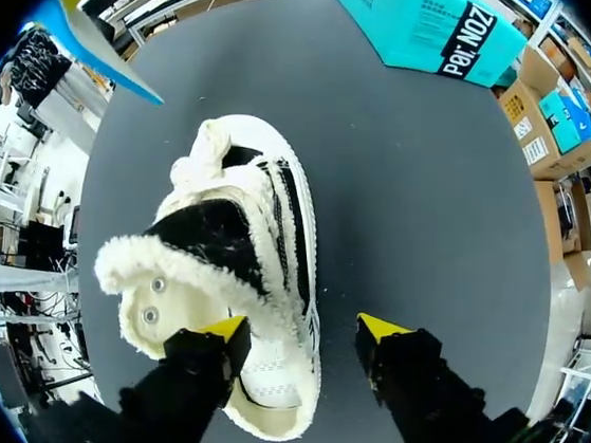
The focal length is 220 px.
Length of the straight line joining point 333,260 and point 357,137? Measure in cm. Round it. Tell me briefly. approx 12 cm
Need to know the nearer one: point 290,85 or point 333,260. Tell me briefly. Point 333,260 is nearer.
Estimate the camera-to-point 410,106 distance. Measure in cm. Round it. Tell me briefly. I'd say 21 cm.
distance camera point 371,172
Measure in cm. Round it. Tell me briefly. About 20 cm.
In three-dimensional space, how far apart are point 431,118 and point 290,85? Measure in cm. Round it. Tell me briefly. Roughly 17 cm.
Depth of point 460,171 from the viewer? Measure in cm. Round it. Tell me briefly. Close to 19 cm.
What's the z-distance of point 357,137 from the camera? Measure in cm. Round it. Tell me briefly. Close to 21 cm.
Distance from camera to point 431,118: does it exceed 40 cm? no
